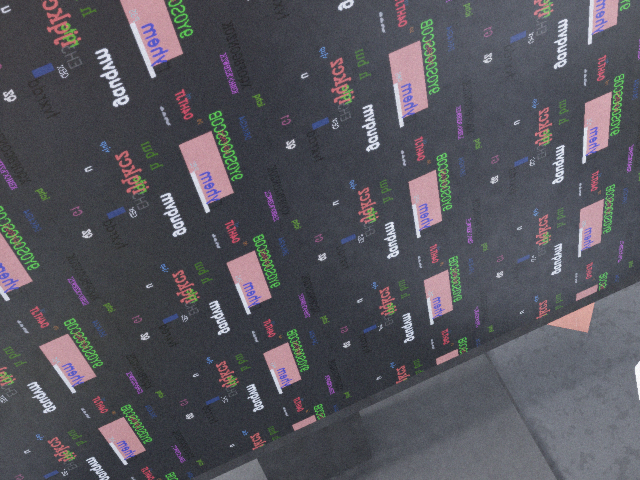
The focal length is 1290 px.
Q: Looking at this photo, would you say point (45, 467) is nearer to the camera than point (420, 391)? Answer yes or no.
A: yes
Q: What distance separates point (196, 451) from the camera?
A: I'd estimate 576 millimetres.
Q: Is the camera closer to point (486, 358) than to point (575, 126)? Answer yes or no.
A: no
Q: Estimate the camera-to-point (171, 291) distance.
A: Point (171, 291) sits about 470 millimetres away.
